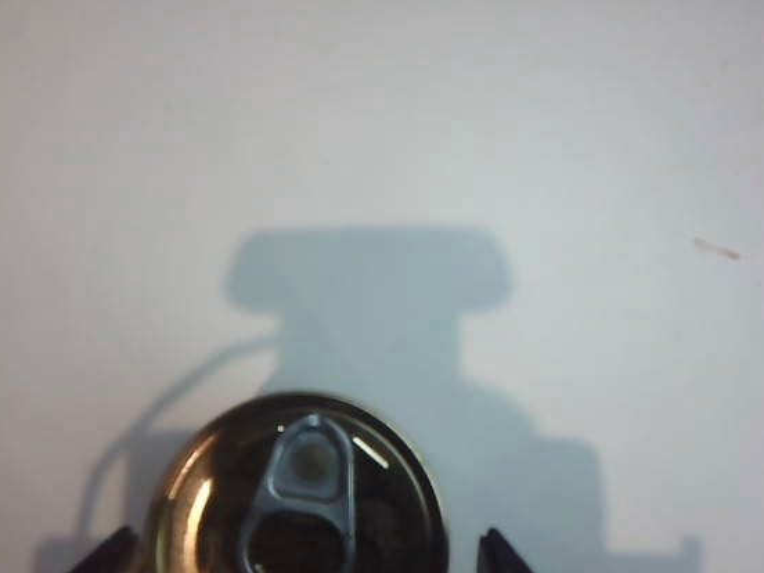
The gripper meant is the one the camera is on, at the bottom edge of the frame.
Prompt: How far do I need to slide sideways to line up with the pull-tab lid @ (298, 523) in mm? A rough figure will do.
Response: Left by 4 mm

